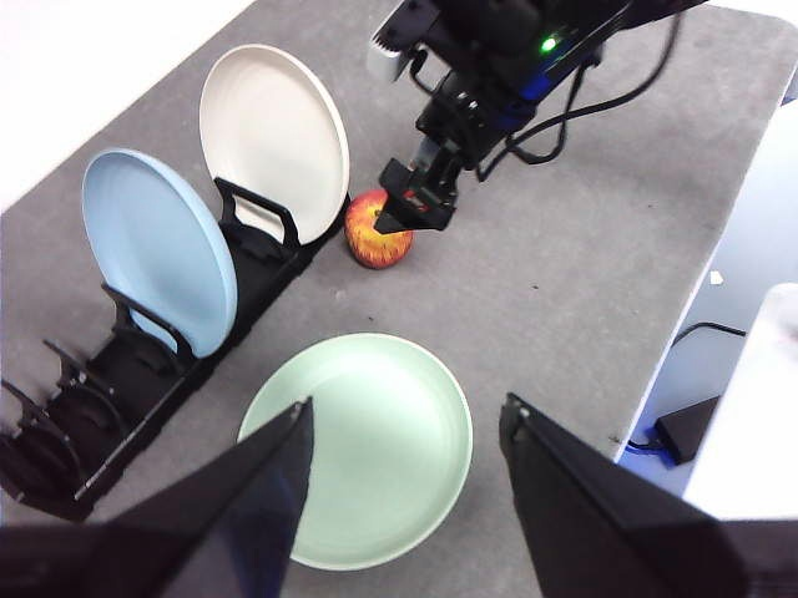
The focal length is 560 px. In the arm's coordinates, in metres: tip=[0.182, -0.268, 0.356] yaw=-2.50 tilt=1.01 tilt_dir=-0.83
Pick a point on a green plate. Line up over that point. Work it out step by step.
Green plate: pixel (359, 452)
Going straight down, the gripper lands: below the image
Gap right in the image ≈ -0.099 m
Gap up in the image ≈ 0.130 m
Image right, in the arm's axes = (cos(yaw), sin(yaw)) = (cos(-2.50), sin(-2.50)) = (-0.801, -0.598)
Image up, in the arm's axes = (-sin(yaw), cos(yaw)) = (0.598, -0.801)
Move = gap right × image right + gap up × image up = -0.099 × (-0.801, -0.598) + 0.130 × (0.598, -0.801) = (0.157, -0.045) m
Goal = tip + move = (0.182, -0.268) + (0.157, -0.045) = (0.339, -0.313) m
Length of the move = √(0.157² + (-0.045)²) = 0.163 m
Already lined up (within 0.02 m)? 0.163 ≥ 0.02, so no
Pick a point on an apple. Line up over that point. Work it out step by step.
Apple: pixel (374, 236)
Going straight down, the gripper lands: below the image
Gap right in the image ≈ -0.078 m
Gap up in the image ≈ 0.320 m
Image right, in the arm's axes = (cos(yaw), sin(yaw)) = (cos(-2.50), sin(-2.50)) = (-0.801, -0.598)
Image up, in the arm's axes = (-sin(yaw), cos(yaw)) = (0.598, -0.801)
Move = gap right × image right + gap up × image up = -0.078 × (-0.801, -0.598) + 0.320 × (0.598, -0.801) = (0.254, -0.210) m
Goal = tip + move = (0.182, -0.268) + (0.254, -0.210) = (0.436, -0.478) m
Length of the move = √(0.254² + (-0.210)²) = 0.330 m
Already lined up (within 0.02 m)? 0.330 ≥ 0.02, so no
